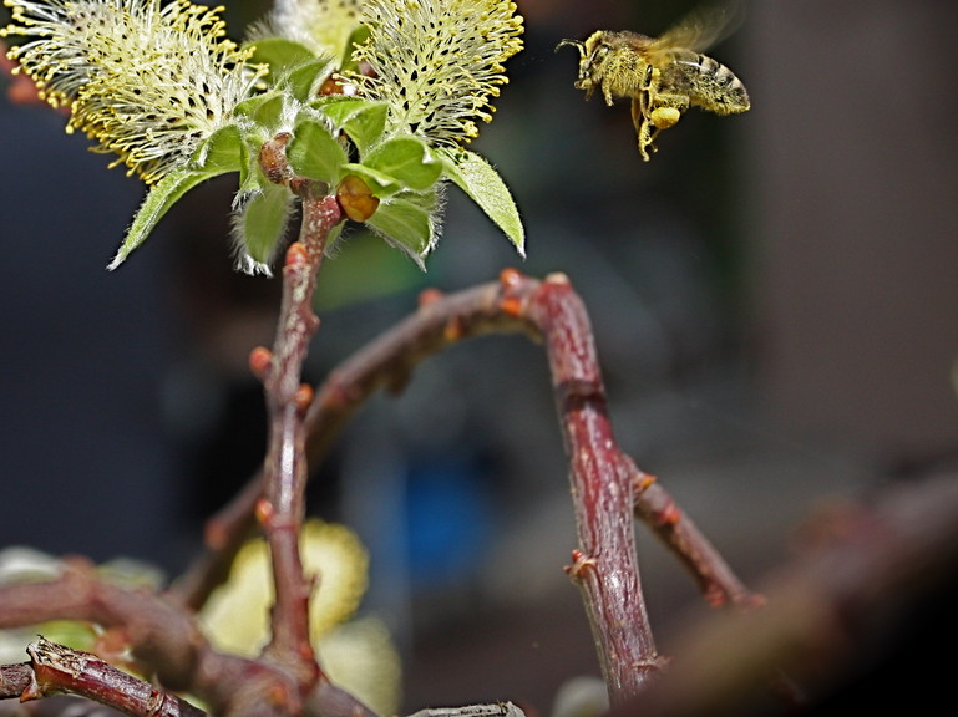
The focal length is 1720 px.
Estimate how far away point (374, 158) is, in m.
0.138
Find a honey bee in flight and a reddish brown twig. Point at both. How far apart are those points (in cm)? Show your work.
Honey bee in flight: at (665, 70), depth ≈ 14.0 cm
Reddish brown twig: at (292, 440), depth ≈ 14.3 cm
Difference across the image ≈ 4.3 cm
Depth difference = 14.3 − 14.0 = 0.3 cm
Total distance = √(difference across the image² + depth difference²) = √(4.3² + 0.3²) = 4.3 cm
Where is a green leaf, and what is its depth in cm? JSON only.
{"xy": [160, 206], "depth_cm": 13.6}
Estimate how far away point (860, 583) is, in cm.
12.1
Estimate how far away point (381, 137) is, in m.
0.140
